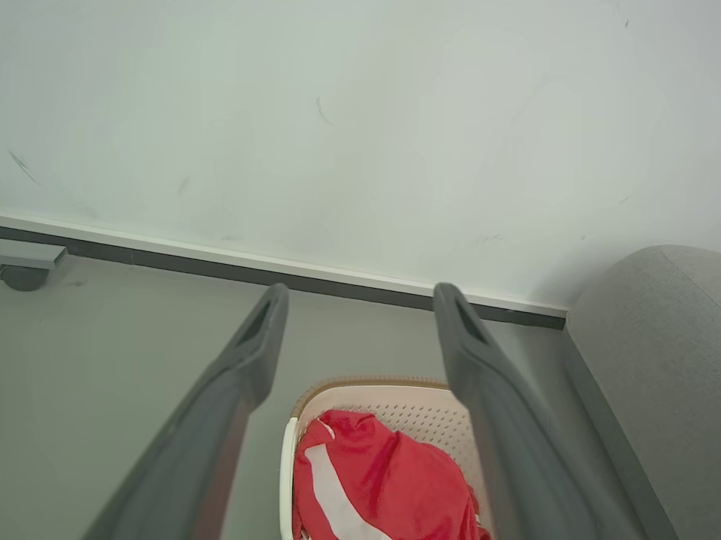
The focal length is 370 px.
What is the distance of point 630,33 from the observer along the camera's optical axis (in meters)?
0.528

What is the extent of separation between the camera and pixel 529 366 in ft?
2.483

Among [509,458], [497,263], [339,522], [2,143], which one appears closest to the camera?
[509,458]

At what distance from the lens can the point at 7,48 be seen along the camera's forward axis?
0.477m

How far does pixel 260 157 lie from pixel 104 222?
0.310 meters

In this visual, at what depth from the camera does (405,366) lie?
0.676m

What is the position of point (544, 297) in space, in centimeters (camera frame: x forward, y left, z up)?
(82.3, -41.7, -6.2)

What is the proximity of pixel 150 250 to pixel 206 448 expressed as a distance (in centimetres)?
70.0

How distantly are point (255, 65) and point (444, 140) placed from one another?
0.307 m

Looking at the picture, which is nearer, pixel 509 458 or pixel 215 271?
pixel 509 458

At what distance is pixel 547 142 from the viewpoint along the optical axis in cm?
61.7

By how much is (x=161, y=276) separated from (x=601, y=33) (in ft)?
2.702

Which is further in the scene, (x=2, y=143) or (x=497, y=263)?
(x=497, y=263)

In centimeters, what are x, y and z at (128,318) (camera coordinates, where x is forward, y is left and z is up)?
(59.8, 38.8, -8.1)

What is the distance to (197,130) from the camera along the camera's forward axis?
563 millimetres

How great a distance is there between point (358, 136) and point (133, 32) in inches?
13.27

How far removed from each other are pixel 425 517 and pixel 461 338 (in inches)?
15.97

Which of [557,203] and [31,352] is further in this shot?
[557,203]

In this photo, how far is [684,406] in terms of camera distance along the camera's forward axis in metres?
0.476

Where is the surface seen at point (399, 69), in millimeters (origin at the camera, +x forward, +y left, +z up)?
(538, -57, 291)

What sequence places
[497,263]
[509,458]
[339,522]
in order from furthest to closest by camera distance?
[497,263] → [339,522] → [509,458]

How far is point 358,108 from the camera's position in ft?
1.853

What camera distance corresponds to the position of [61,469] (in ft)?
1.353
